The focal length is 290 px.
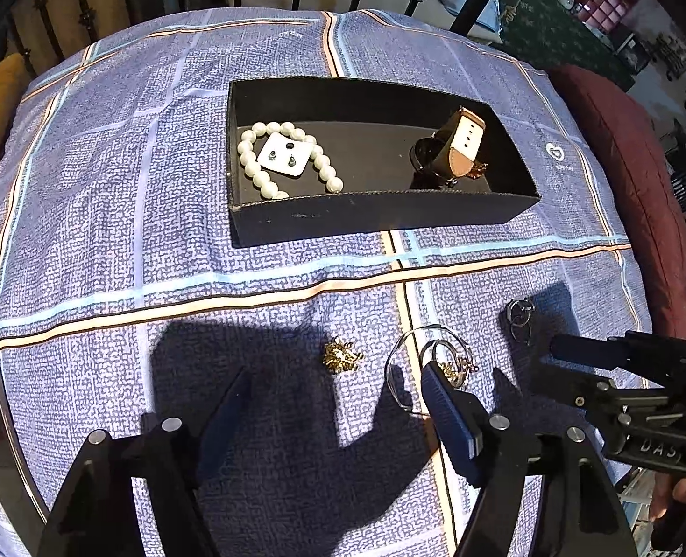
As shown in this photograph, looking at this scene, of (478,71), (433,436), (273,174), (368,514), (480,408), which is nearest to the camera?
(480,408)

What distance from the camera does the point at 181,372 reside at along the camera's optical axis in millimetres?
116

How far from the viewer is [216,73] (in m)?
0.169

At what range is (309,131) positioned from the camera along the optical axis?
0.580ft

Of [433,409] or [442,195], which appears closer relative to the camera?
[433,409]

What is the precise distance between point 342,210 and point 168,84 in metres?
0.197

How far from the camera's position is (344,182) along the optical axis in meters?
0.170

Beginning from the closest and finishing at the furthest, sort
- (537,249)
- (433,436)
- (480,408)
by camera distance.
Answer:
1. (480,408)
2. (433,436)
3. (537,249)

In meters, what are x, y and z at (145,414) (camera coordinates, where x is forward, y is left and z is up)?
(0.104, 0.096, -0.065)

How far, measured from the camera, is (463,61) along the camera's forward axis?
0.846 ft

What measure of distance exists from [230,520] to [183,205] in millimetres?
170

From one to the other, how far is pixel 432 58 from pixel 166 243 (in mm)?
323

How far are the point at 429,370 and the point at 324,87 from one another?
0.553ft

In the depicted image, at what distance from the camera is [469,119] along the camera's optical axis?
0.139 m

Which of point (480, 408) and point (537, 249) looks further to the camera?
point (537, 249)

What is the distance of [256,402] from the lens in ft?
0.397

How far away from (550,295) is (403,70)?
0.807ft

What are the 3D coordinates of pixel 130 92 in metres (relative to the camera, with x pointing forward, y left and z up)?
(0.154, 0.180, 0.163)

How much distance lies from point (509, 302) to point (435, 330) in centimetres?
6.6

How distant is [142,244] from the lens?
0.426 ft

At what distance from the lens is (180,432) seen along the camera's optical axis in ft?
0.206

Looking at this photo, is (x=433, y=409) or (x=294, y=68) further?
(x=294, y=68)

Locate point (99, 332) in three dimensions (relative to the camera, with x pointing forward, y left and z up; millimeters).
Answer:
(106, 125, -26)
